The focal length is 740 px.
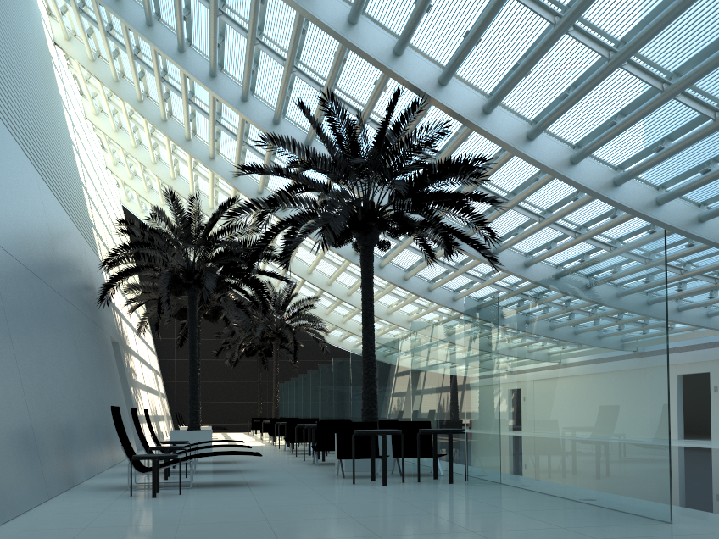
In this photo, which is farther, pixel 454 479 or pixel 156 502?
pixel 454 479

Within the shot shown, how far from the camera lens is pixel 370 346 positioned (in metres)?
13.5

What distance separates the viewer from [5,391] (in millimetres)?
8030

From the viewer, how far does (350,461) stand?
1252 centimetres

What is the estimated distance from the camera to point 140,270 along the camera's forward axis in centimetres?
1813

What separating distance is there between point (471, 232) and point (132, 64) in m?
11.3

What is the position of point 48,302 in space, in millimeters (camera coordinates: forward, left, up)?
(12111, 5051, -540)

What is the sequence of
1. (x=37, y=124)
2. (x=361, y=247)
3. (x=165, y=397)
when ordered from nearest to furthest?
(x=361, y=247)
(x=37, y=124)
(x=165, y=397)

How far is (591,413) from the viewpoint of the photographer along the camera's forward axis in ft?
25.6

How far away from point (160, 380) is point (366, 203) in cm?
2883

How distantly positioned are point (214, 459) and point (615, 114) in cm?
1076

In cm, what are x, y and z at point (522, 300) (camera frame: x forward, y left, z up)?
(975, -214, -41)

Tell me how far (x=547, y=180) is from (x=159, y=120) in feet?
48.3

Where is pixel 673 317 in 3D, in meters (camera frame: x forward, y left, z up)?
(21.12, -8.96, -1.37)

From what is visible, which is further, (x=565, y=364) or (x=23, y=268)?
(x=23, y=268)

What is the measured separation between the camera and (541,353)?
29.8ft

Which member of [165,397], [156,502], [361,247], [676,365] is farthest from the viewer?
[165,397]

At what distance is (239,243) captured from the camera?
18447mm

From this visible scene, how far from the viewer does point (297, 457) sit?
668 inches

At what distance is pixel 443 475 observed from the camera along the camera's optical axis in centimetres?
1148

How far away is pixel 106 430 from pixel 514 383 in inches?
354

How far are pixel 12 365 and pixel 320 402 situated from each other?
52.0 ft
